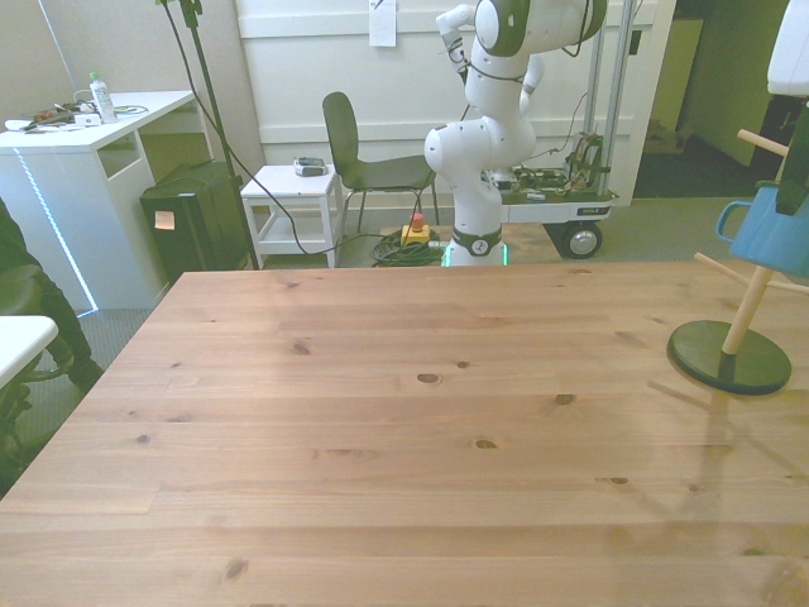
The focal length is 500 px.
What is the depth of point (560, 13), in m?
0.753
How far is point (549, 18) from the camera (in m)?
0.752
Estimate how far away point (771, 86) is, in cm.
39.4
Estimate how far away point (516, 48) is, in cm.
77.7
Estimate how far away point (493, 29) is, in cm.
75.8
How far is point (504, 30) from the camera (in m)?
0.749
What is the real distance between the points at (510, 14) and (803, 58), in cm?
45.8
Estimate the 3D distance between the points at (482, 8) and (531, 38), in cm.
8.9
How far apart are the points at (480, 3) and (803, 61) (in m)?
0.526
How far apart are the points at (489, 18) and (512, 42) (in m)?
0.049
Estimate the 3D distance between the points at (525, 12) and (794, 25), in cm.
43.4
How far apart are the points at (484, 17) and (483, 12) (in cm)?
0.8
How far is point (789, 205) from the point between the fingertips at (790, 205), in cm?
0.9
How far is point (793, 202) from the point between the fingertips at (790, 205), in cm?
1.1
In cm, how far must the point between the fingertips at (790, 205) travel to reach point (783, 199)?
1.2
